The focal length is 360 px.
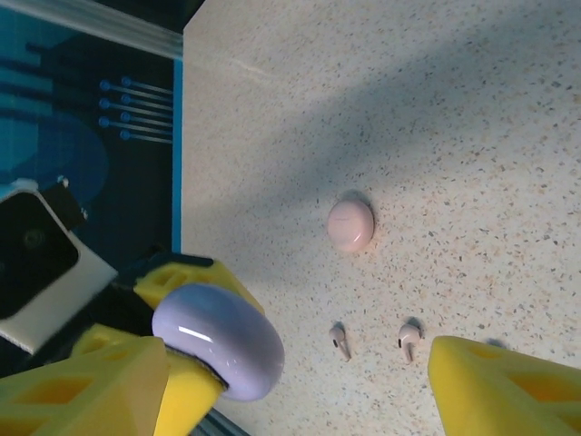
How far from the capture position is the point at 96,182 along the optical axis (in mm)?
677

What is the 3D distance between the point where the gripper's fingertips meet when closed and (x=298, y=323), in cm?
31.6

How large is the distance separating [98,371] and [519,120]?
26.5cm

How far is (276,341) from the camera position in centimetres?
11.8

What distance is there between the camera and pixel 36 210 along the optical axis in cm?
14.6

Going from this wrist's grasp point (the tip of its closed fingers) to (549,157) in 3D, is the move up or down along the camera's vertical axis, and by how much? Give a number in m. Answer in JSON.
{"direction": "up", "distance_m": 0.074}

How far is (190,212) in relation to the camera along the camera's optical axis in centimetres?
65.9

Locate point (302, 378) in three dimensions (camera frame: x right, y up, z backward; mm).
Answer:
(12, -172, -390)

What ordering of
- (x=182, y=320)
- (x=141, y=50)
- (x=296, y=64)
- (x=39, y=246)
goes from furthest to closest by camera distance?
(x=141, y=50), (x=296, y=64), (x=39, y=246), (x=182, y=320)

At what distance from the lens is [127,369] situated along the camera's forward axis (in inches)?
2.89

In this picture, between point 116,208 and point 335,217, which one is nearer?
point 335,217

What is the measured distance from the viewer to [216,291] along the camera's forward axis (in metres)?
0.117

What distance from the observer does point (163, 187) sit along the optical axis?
75.7cm

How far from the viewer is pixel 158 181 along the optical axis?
74.9 centimetres

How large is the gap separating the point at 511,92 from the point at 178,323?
25.0cm

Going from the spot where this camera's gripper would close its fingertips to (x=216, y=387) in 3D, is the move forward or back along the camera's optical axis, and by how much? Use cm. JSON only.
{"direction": "forward", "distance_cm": 2.1}

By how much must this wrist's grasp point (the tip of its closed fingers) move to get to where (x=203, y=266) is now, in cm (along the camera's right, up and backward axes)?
(-4.0, 1.5, -6.3)

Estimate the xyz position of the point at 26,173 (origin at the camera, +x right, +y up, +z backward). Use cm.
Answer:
(-46.0, 8.3, -61.0)

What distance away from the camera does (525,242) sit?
0.225m

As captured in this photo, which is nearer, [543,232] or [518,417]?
[518,417]

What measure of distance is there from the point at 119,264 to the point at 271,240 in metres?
0.402

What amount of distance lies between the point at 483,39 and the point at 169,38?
2.274 ft

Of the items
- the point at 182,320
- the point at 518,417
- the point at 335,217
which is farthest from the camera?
the point at 335,217

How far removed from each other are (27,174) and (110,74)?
0.827 feet

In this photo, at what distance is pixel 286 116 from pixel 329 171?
10.9 cm

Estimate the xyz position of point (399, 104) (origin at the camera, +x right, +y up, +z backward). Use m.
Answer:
(0.093, 0.101, -0.304)
